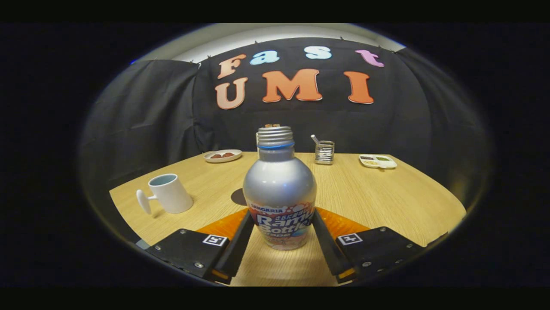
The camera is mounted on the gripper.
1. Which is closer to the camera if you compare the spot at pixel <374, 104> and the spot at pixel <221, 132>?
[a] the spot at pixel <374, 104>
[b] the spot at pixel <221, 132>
a
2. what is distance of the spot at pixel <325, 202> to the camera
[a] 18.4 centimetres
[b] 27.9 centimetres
b
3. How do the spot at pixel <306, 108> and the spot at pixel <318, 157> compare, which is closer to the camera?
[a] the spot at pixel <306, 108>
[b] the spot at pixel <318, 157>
b
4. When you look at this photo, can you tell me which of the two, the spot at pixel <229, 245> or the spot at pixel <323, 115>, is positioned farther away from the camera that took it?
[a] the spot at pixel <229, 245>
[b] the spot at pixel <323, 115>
b
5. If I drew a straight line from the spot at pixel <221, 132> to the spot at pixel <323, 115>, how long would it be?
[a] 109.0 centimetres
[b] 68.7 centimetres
b
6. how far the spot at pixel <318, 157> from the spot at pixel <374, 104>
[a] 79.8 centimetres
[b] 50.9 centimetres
b
